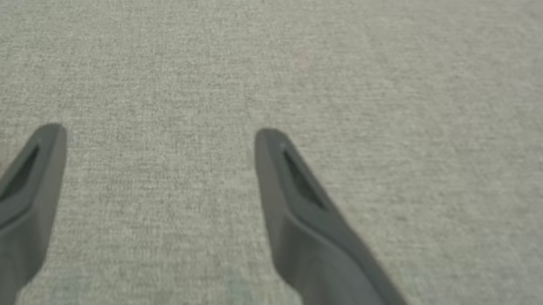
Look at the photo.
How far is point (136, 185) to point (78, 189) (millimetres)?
19 mm.
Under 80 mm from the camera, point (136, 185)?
No.
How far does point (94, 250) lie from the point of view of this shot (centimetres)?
13.7 cm.
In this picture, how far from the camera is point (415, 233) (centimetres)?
15.8 cm.
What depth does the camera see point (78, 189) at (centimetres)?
15.0 cm.
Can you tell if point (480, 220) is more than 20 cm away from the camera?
No.
